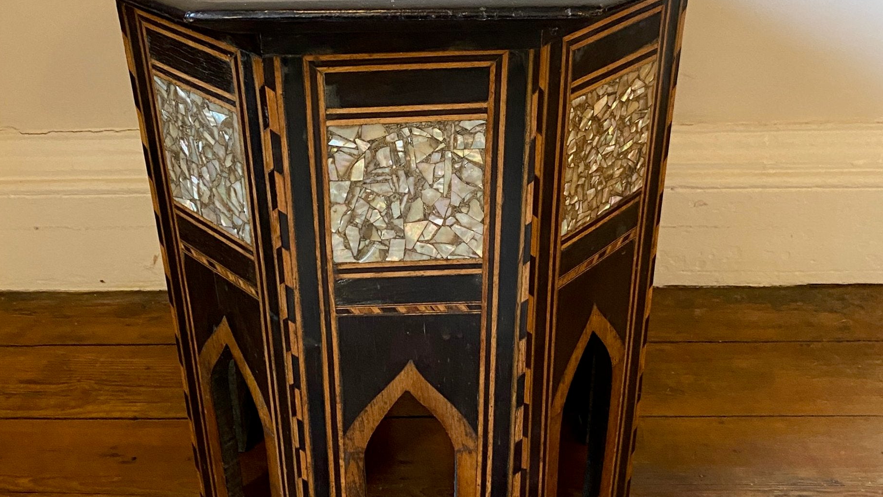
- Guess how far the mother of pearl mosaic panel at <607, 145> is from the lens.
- 819 millimeters
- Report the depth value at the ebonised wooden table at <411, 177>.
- 763 millimeters
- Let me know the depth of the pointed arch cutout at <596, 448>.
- 959 millimeters
